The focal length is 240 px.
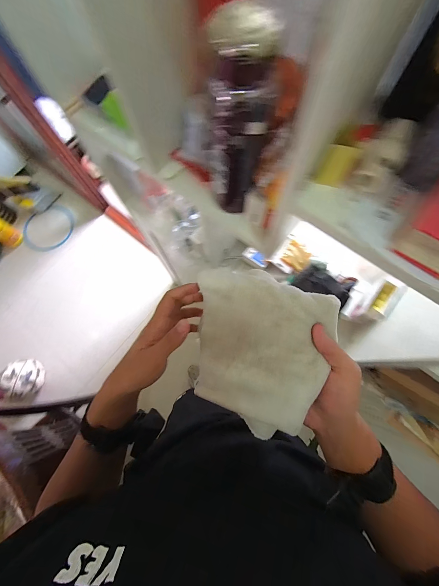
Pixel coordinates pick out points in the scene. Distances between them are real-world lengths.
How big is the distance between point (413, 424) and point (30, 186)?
244.3cm

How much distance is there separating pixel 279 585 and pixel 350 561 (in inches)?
3.49

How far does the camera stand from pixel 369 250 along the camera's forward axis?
10.12 inches

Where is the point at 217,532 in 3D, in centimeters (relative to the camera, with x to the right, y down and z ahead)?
(-0.2, 31.6, 31.7)

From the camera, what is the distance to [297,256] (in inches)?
26.49

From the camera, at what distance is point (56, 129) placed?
1.17m

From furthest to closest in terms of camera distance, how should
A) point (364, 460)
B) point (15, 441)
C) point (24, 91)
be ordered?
1. point (24, 91)
2. point (15, 441)
3. point (364, 460)

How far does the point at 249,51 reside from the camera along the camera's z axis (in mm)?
214

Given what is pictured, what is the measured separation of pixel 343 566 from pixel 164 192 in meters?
0.74

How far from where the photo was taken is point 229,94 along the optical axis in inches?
9.95

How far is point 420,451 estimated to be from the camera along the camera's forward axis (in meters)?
0.56

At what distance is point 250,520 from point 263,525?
0.058ft

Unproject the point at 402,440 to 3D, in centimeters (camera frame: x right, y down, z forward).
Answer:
(43.8, 35.2, 57.5)

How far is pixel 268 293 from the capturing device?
0.882ft

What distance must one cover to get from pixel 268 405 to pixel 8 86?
1420mm

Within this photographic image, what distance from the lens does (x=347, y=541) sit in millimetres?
282

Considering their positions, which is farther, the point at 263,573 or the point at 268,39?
the point at 263,573

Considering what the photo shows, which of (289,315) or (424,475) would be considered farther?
(424,475)

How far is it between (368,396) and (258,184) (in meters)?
0.59

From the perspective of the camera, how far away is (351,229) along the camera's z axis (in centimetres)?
26.0

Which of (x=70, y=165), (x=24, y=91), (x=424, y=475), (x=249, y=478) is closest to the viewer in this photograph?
(x=249, y=478)

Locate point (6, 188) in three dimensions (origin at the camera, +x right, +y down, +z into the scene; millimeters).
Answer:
(-1437, -705, 1622)

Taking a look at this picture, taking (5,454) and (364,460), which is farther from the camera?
(5,454)
